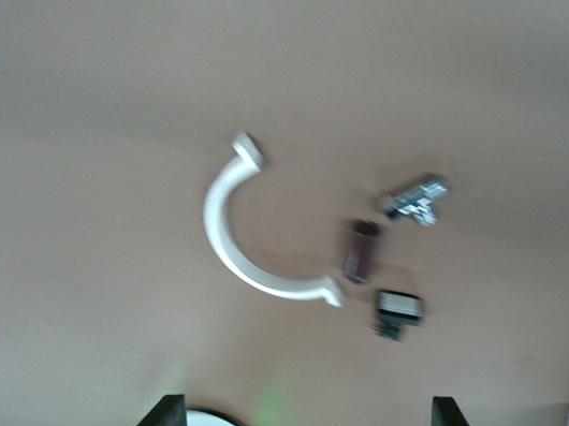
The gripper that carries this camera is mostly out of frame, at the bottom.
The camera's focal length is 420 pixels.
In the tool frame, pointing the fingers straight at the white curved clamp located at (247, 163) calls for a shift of 7.1 cm to the left and 13.3 cm up.
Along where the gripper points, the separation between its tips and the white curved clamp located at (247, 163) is 23.0 cm.
